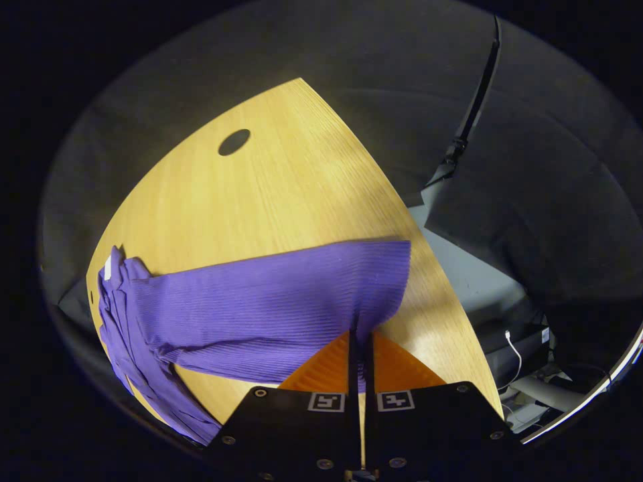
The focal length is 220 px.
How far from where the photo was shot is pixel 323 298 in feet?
0.553

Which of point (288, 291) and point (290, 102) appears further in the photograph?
point (290, 102)

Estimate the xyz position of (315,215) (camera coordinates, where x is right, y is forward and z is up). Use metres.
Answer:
(-0.006, 0.201, 0.027)

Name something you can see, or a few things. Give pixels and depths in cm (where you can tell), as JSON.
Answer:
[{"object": "thin white cable", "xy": [513, 345]}, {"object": "sleeve", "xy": [272, 308], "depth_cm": 17.7}, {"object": "dark pole", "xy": [469, 120], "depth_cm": 37.1}]

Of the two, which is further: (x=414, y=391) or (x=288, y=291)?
(x=288, y=291)

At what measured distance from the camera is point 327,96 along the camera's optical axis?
36.3 centimetres

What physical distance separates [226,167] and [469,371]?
369 millimetres

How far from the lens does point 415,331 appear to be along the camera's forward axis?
0.146 metres

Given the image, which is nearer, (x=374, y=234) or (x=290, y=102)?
(x=374, y=234)

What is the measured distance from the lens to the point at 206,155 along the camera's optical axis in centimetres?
28.2

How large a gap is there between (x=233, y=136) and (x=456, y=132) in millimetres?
513

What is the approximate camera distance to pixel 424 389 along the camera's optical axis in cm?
6.1

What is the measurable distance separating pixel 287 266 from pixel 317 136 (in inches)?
6.74

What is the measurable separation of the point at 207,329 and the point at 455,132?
0.660m

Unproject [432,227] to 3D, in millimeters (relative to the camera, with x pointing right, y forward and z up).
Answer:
(545, 975, 78)

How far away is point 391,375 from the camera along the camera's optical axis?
83 millimetres

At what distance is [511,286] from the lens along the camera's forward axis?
653 mm

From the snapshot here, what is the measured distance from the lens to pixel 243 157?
0.828ft
